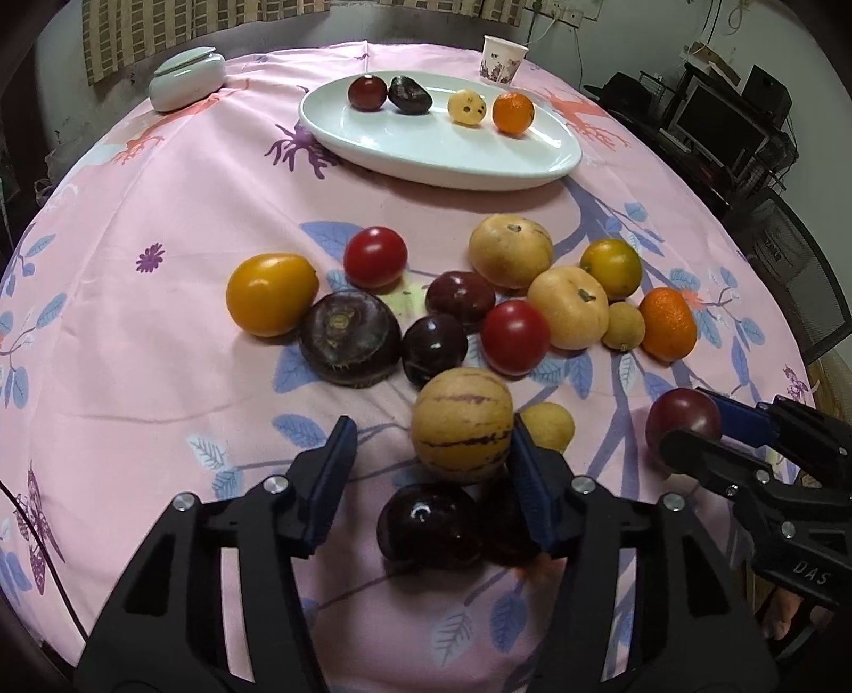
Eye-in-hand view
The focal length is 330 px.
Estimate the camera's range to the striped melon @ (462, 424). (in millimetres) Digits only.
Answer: 95
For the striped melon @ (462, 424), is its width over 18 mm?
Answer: yep
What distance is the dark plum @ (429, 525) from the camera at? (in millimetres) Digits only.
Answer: 90
